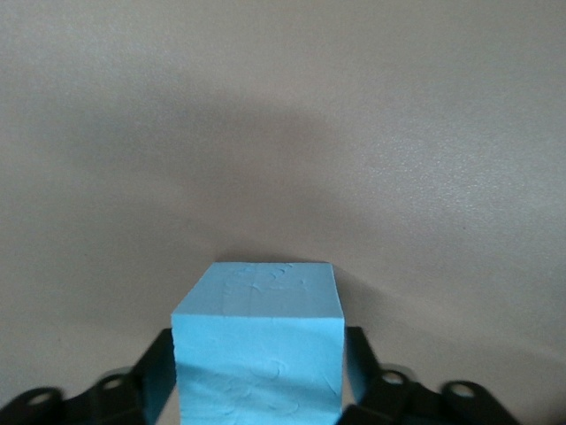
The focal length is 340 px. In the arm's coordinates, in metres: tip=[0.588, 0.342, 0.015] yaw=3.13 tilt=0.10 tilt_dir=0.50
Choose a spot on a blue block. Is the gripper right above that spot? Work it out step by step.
Blue block: at (257, 354)
Going straight down, the gripper lands at: (262, 338)
Offset right in the image ≈ 0.005 m
Offset up in the image ≈ 0.020 m (measured in the arm's xy plane; from this camera angle, the point appears below the landing spot)
Image right, in the arm's axes = (cos(yaw), sin(yaw)) = (cos(3.13), sin(3.13)) = (-1.000, 0.012)
Image up, in the arm's axes = (-sin(yaw), cos(yaw)) = (-0.012, -1.000)
Move = offset right × image right + offset up × image up = 0.005 × (-1.000, 0.012) + 0.020 × (-0.012, -1.000) = (-0.005, -0.020) m
Target = tip + move = (0.588, 0.342) + (-0.005, -0.020) = (0.583, 0.322) m
Distance to move = √((-0.005)² + (-0.020)²) = 0.021 m
Lined up (within 0.02 m)? 0.021 ≥ 0.02, so no
